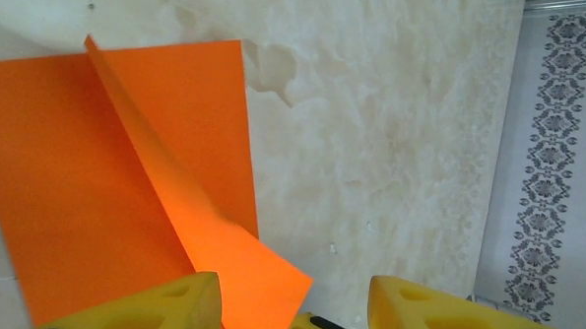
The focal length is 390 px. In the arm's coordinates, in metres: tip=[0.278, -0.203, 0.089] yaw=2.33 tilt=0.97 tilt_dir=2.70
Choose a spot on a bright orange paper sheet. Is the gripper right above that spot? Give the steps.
Bright orange paper sheet: at (117, 149)
Spot straight below the gripper: (123, 227)
Offset right in the image ≈ -0.001 m
Offset up in the image ≈ 0.028 m
Image right, in the arm's axes = (cos(yaw), sin(yaw)) = (cos(2.33), sin(2.33)) = (-0.688, 0.725)
Image up, in the arm's axes = (-sin(yaw), cos(yaw)) = (-0.725, -0.688)
Move = offset right · image right + offset up · image up = -0.001 · (-0.688, 0.725) + 0.028 · (-0.725, -0.688) = (-0.020, -0.020) m
New position = tip + move = (0.278, -0.203) + (-0.020, -0.020) = (0.258, -0.223) m
Distance to move = √((-0.020)² + (-0.020)²) = 0.028 m
Lined up (within 0.02 m)? 0.028 ≥ 0.02, so no
